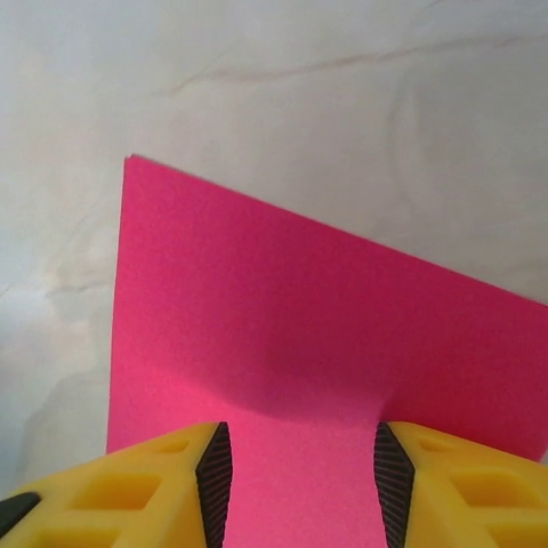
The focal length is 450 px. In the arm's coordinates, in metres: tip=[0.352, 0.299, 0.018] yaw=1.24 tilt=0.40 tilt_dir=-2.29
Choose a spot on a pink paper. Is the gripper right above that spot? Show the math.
Pink paper: pixel (264, 320)
Where the gripper would land: (313, 427)
Error right in the picture ≈ -0.010 m
Error up in the picture ≈ 0.024 m
Picture right, in the arm's axes = (cos(yaw), sin(yaw)) = (cos(1.24), sin(1.24)) = (0.325, 0.946)
Picture up, in the arm's axes = (-sin(yaw), cos(yaw)) = (-0.946, 0.325)
Move = error right · picture right + error up · picture up = -0.010 · (0.325, 0.946) + 0.024 · (-0.946, 0.325) = (-0.026, -0.002) m
Target = tip + move = (0.352, 0.299) + (-0.026, -0.002) = (0.326, 0.297) m
Length of the move = √((-0.026)² + (-0.002)²) = 0.026 m
Lined up (within 0.02 m)? 0.026 ≥ 0.02, so no
